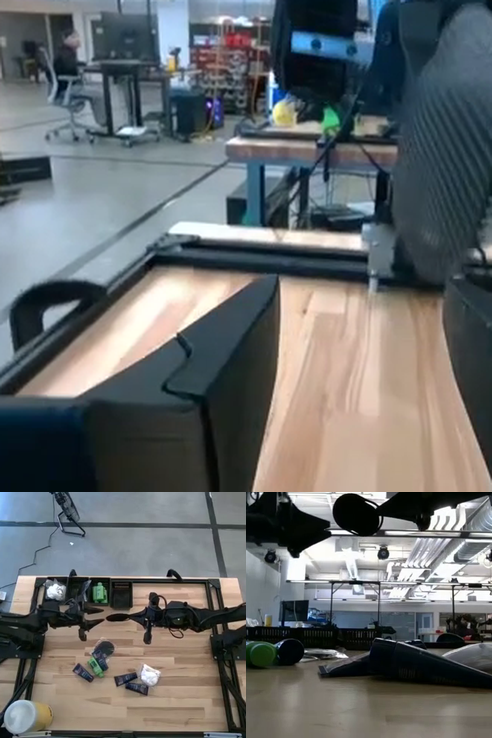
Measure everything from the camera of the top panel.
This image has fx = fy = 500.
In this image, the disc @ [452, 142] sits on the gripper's right.
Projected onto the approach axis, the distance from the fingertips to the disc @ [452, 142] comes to 1.2 inches.
